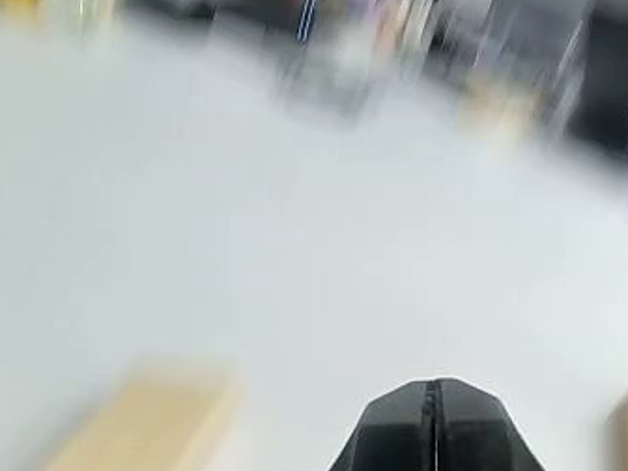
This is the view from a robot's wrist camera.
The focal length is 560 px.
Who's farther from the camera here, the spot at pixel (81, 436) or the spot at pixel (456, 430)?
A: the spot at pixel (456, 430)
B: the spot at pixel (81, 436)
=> B
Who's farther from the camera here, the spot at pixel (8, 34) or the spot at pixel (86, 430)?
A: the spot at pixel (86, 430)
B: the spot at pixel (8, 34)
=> B
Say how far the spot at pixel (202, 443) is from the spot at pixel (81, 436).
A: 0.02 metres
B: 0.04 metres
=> B
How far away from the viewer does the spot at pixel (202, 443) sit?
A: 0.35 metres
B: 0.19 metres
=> B
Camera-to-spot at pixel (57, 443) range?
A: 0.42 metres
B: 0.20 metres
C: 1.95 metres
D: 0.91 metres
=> B
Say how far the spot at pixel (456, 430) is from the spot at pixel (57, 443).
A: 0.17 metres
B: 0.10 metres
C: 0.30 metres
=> A
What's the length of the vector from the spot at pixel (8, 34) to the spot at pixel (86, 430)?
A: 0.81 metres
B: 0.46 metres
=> B
